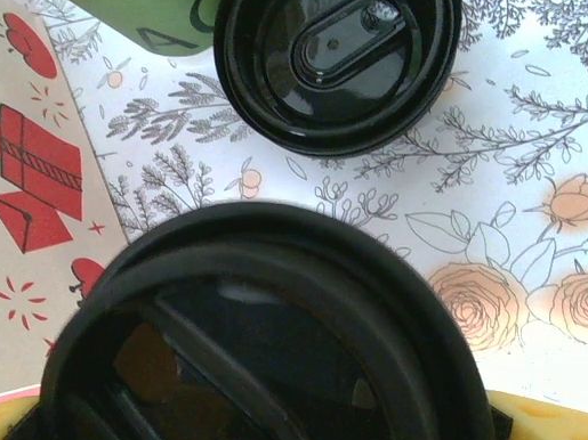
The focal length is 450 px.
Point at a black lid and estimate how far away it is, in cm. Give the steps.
Location: (333, 62)
Opposite edges: (216, 63), (451, 63)
Size in pixels = 451 - 216 = 235 px
True size ≈ 8.7 cm
Depth = focal length × true size / size in pixels = 450 × 8.7 / 235 = 16.7 cm
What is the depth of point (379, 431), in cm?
7.4
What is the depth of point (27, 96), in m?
0.215
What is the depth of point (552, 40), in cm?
16.9
